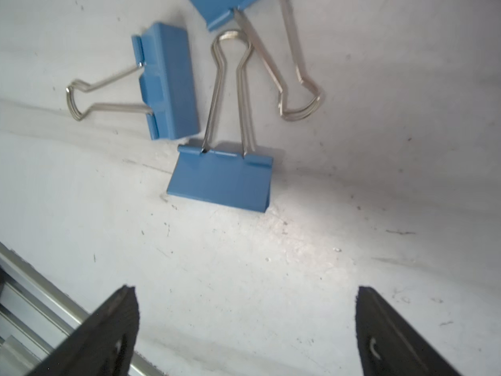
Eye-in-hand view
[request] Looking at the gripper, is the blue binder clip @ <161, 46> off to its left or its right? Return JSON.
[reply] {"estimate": "left"}
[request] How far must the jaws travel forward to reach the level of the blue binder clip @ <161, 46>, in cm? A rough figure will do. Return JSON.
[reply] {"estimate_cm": 7}
